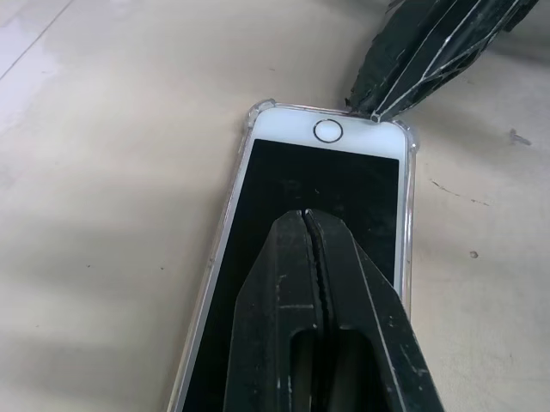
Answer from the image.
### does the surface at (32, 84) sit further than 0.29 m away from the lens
no

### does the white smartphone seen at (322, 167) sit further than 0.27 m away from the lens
no

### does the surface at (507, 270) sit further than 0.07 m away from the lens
yes

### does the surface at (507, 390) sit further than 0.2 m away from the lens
no

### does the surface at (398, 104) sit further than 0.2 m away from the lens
no

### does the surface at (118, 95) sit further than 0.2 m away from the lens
no

